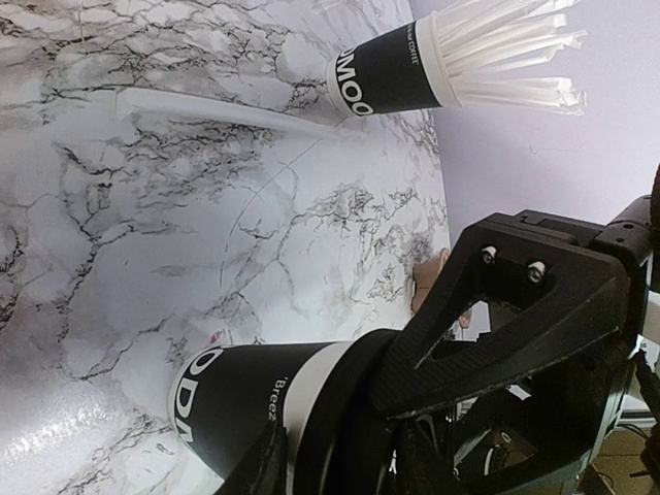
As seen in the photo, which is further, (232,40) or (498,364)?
(232,40)

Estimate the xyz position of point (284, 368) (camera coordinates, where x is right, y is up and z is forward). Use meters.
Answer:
(-0.018, -0.039, 0.114)

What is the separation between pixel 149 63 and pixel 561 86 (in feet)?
1.030

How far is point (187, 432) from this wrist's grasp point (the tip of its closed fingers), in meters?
0.081

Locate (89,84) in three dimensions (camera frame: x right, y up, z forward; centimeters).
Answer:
(-10.6, 7.3, 11.1)

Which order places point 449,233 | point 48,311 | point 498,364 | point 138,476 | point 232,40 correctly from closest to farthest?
1. point 498,364
2. point 48,311
3. point 138,476
4. point 232,40
5. point 449,233

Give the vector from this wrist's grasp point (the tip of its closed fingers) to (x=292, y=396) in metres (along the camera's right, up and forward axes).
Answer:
(-0.015, 0.009, 0.008)

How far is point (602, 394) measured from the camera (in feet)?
0.310

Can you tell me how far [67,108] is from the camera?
0.104 meters

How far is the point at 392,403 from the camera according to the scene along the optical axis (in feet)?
0.283

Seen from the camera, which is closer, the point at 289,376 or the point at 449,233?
the point at 289,376

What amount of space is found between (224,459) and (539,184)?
0.666 meters

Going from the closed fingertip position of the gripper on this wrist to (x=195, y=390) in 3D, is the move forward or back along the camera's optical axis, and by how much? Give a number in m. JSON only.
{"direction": "forward", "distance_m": 0.040}

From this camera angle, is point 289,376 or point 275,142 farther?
point 275,142

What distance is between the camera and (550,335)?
7.7 cm

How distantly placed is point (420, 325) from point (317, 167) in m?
0.170

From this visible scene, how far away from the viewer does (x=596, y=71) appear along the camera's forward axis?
0.466 m

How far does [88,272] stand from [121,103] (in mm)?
75

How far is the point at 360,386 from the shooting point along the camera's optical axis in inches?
3.67

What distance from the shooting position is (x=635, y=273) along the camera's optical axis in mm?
85

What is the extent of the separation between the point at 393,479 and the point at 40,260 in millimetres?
141

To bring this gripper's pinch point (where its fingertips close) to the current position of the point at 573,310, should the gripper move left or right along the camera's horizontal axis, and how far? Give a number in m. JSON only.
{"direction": "right", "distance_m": 0.061}

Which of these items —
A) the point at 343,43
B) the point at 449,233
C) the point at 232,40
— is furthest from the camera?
the point at 449,233

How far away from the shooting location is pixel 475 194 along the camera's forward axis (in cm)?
64.8

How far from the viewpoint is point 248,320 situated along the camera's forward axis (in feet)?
0.626

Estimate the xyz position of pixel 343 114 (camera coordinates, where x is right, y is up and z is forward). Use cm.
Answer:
(0.6, 11.8, 27.9)

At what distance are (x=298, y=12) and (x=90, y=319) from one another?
9.92 inches
